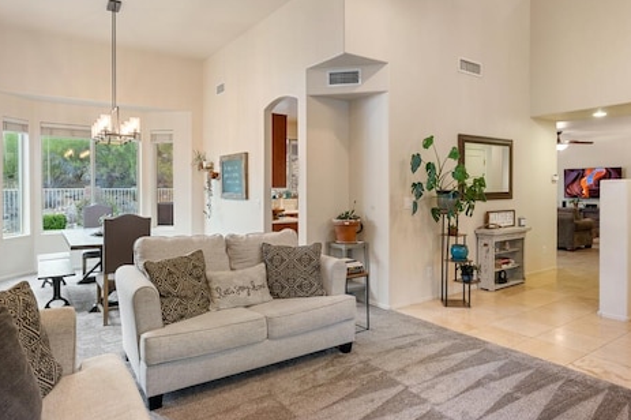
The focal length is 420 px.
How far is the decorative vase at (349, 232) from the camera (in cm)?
466.4
